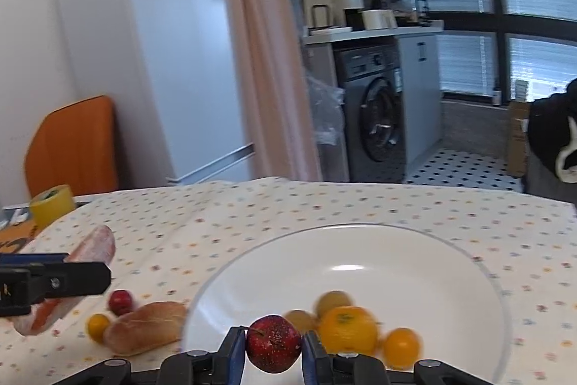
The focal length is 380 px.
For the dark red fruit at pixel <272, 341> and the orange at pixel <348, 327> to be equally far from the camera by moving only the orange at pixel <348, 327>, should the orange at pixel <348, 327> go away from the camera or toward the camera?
toward the camera
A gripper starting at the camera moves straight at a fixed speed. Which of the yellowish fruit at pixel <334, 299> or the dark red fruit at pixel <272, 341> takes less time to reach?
the dark red fruit
